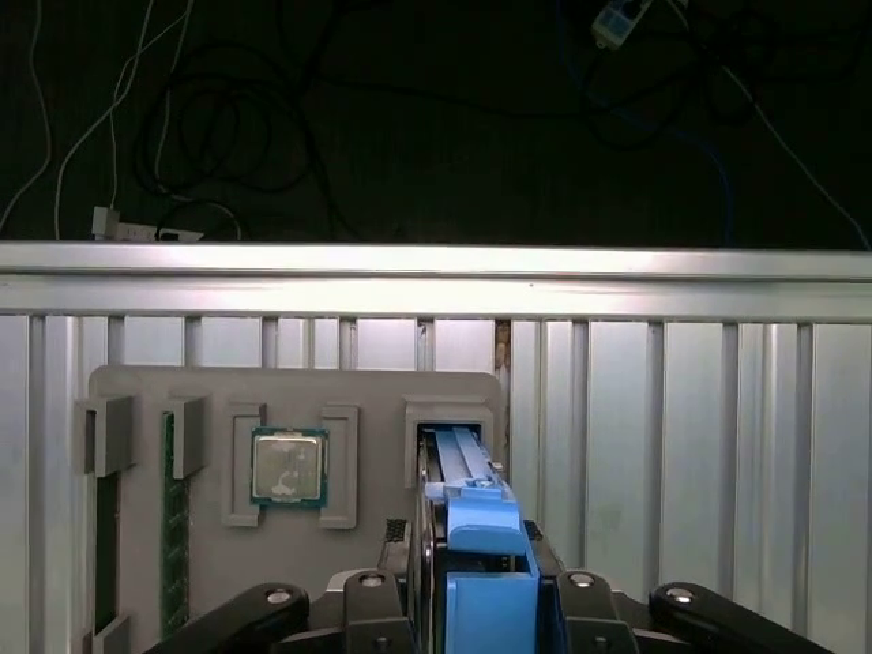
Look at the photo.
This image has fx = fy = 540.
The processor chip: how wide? about 4 cm
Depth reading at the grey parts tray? about 27 cm
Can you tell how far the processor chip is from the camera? about 26 cm
